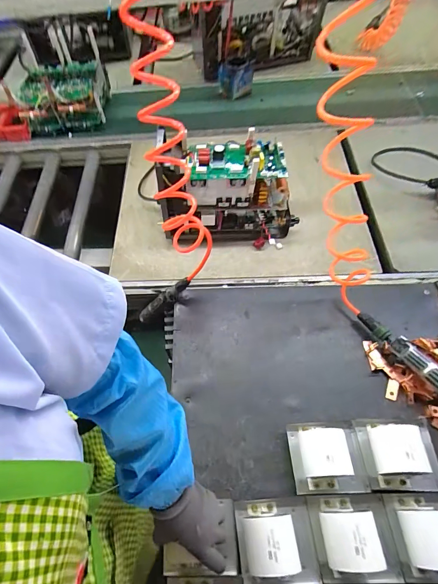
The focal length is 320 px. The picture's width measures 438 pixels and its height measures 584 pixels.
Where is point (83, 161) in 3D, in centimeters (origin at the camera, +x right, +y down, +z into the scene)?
(-50.8, -47.6, 121.0)

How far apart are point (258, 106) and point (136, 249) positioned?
29.80 inches

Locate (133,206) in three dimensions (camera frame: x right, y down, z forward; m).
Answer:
(-0.271, -0.261, 1.021)

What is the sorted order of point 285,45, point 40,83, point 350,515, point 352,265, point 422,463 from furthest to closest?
point 285,45, point 40,83, point 352,265, point 422,463, point 350,515

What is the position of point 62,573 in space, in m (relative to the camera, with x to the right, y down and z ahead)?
(-0.109, 0.197, 0.198)

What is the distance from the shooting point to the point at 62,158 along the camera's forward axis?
1221 millimetres

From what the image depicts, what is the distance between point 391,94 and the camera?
1.271m

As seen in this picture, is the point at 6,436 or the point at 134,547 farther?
the point at 134,547

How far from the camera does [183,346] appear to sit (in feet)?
2.396

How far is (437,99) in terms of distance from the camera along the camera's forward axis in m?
1.260

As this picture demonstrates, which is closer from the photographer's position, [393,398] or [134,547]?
[134,547]

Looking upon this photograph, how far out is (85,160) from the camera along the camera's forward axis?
1.199 metres

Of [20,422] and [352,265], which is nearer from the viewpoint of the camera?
[20,422]

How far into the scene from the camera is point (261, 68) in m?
1.408

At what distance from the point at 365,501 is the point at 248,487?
0.643 ft

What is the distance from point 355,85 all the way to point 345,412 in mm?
1181

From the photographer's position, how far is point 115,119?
1363 mm

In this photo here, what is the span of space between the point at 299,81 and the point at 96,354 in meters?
1.325

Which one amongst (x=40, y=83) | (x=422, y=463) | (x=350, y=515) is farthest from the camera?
(x=40, y=83)

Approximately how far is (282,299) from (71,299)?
60.3 cm

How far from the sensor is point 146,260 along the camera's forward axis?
0.904 m

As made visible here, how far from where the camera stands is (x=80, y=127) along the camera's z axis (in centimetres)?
121.4

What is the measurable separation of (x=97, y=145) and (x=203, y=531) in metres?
1.254
